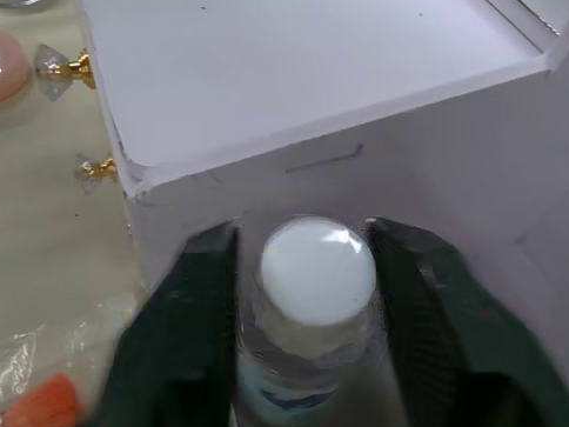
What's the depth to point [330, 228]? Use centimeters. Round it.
10 centimeters
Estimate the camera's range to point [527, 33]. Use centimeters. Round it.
14 centimeters
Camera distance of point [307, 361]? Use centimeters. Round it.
10 centimeters
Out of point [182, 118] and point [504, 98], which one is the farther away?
point [504, 98]
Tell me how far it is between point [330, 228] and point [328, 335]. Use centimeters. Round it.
2 centimeters
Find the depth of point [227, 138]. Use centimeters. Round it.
10 centimeters
